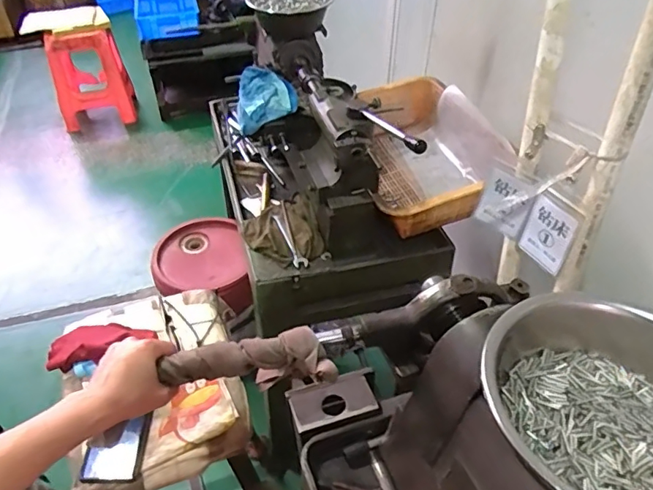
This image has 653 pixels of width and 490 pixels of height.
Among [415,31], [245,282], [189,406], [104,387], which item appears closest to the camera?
[104,387]

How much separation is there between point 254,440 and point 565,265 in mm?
1037

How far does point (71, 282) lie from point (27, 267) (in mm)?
192

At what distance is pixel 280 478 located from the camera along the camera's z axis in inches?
52.05

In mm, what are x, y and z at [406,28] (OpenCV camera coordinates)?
(257, -698, 1654)

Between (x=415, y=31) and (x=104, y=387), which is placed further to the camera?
(x=415, y=31)

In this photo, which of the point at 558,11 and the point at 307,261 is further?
the point at 307,261

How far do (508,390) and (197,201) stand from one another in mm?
2044

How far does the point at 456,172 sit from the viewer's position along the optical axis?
1.094 meters

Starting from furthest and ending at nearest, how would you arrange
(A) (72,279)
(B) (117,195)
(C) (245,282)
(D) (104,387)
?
(B) (117,195)
(A) (72,279)
(C) (245,282)
(D) (104,387)

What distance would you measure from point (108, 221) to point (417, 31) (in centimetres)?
146.2

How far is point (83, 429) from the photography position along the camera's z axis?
0.431 m

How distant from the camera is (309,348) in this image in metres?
0.522

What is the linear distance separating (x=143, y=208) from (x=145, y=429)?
5.575ft

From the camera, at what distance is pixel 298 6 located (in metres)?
1.010

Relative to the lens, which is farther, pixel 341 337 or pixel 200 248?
pixel 200 248

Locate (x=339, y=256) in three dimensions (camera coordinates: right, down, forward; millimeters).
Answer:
(23, 21, 925)

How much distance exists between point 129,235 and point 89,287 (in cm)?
27.7

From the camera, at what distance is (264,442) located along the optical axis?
1382 millimetres

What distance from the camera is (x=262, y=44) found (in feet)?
3.532

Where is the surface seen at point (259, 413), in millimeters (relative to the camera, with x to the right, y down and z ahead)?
(-186, 470, 1402)

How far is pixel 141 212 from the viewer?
7.282ft

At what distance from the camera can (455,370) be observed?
482 mm
